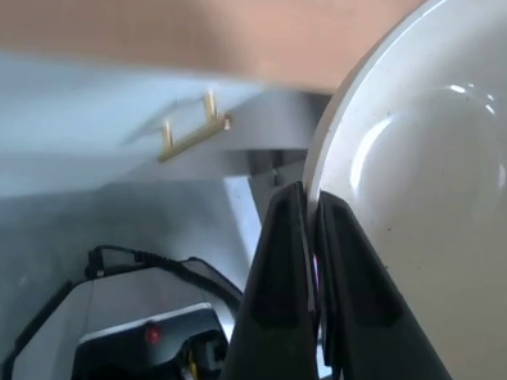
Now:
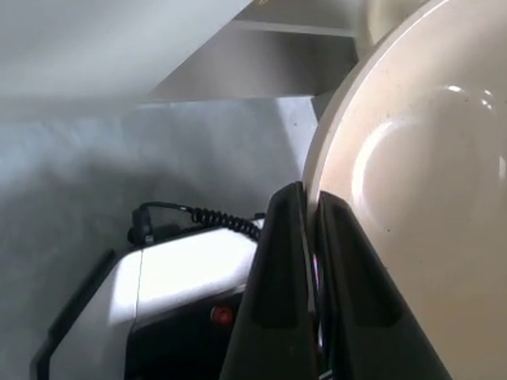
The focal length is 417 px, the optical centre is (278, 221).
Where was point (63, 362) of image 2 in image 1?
[24, 367]
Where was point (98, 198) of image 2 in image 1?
[61, 240]
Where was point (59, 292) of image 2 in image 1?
[24, 314]
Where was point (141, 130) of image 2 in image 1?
[101, 187]
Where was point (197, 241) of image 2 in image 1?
[137, 277]
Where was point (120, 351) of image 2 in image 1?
[69, 360]
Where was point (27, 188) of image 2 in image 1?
[5, 231]
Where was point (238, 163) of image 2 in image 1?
[180, 214]
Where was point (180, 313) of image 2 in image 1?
[120, 333]
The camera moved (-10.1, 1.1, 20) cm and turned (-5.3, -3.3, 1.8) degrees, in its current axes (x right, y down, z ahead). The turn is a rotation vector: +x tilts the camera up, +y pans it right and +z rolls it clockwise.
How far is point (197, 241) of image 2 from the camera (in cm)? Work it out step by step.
Same point in image 1: (137, 277)
Lens distortion: small
Without the rotation = (137, 277) rotated by (5.3, 3.3, -1.8) degrees = (166, 241)
Shift in x = 166 − 197 = -31 px
Pixels from centre = 166 − 278 = -112 px
Depth = (focal length × move right − pixels from centre × move ahead) ÷ shift = (417 × (-10.1) − (-112) × 20) ÷ (-31) = (-4211.7 − (-2240)) ÷ (-31) = -1971.7 ÷ (-31) = 63.6 cm
